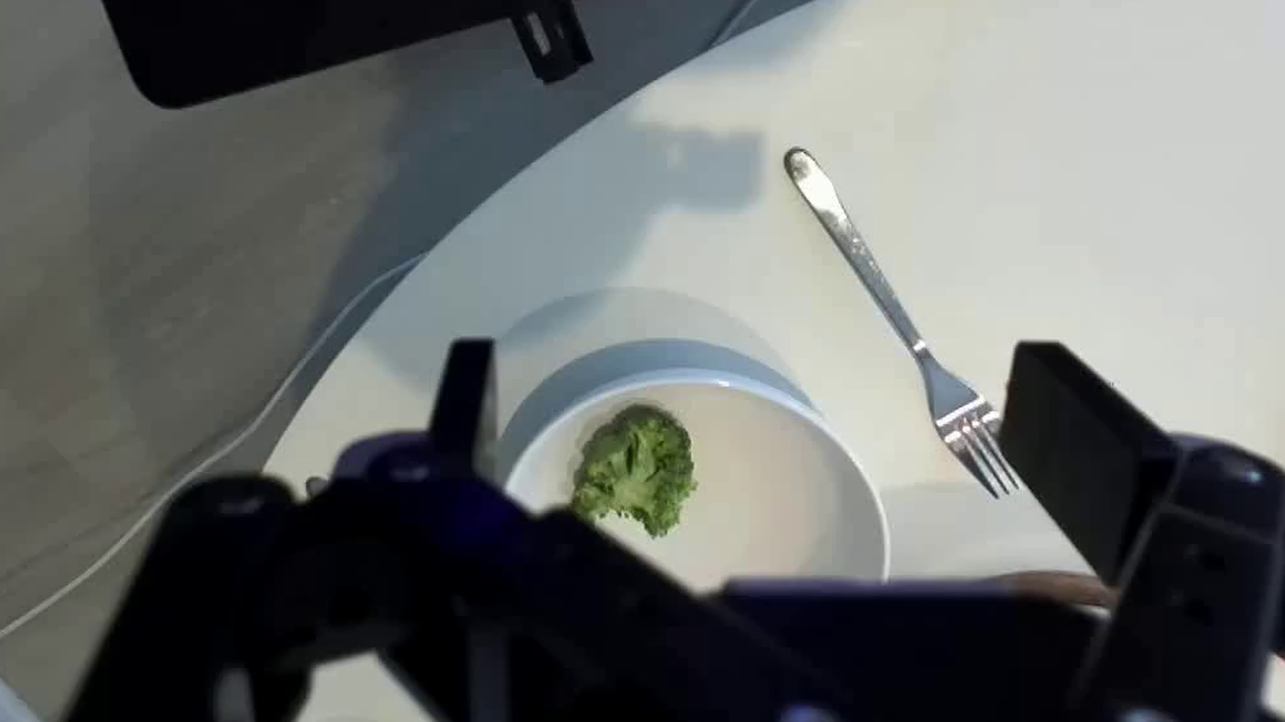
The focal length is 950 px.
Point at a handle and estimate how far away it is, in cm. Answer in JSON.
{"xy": [801, 164], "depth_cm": 43.7}
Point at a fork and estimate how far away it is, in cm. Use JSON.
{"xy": [961, 411], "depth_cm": 46.2}
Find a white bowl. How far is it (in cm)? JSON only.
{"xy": [785, 515], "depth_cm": 47.6}
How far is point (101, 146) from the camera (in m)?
1.236
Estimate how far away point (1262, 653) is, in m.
0.079
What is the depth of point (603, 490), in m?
0.460
